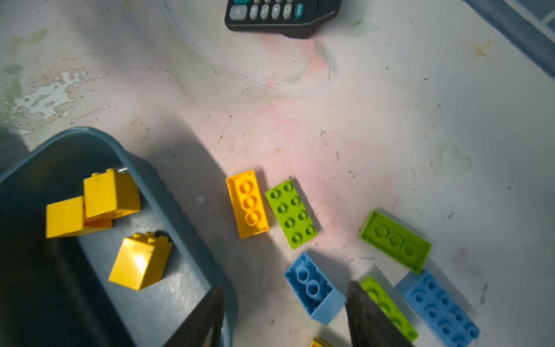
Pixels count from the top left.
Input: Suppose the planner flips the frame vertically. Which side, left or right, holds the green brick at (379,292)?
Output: Right.
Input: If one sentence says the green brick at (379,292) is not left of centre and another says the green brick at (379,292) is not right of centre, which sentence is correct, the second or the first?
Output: The first.
